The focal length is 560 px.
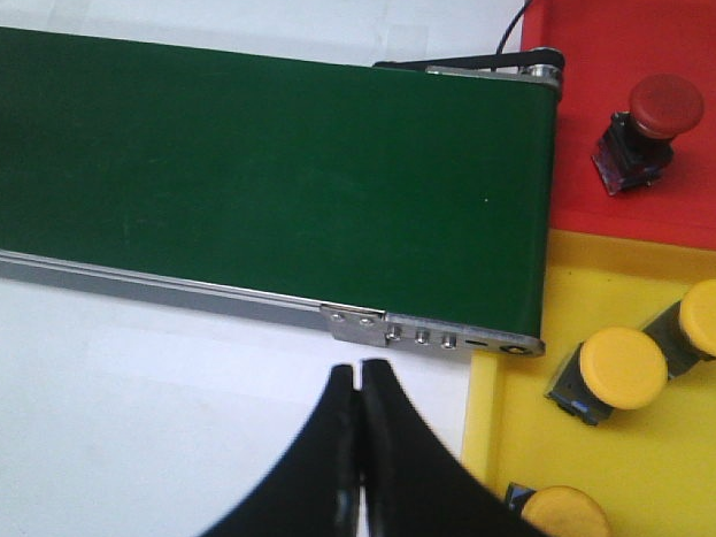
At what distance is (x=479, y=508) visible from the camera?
0.066 meters

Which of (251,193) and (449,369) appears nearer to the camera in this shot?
(251,193)

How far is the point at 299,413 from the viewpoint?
1.131ft

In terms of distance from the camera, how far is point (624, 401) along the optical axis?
0.854 feet

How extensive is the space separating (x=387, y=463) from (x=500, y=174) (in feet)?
0.839

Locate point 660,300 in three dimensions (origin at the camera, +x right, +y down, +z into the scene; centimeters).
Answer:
(18.4, 1.9, 34.9)

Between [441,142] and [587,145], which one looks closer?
[441,142]

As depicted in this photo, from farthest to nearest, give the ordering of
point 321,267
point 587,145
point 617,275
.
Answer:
point 587,145 > point 617,275 > point 321,267

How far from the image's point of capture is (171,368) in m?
0.359

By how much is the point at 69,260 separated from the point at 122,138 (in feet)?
0.257

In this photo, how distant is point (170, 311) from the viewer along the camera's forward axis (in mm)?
372

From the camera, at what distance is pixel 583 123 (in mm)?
393

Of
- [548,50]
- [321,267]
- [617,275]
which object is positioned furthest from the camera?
[617,275]

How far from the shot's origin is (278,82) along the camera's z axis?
0.339m

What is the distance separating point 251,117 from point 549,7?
252mm

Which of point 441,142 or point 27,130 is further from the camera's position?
point 27,130

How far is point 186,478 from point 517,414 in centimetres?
19.6

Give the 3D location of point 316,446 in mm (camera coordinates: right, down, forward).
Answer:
(-6, 25, 82)

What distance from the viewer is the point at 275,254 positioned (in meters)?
0.303

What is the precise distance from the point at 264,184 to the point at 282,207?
18mm

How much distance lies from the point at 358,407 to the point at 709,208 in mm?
358

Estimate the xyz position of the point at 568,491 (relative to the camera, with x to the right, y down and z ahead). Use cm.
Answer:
(9.0, 9.6, 24.9)

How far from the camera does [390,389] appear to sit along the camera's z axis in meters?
0.099
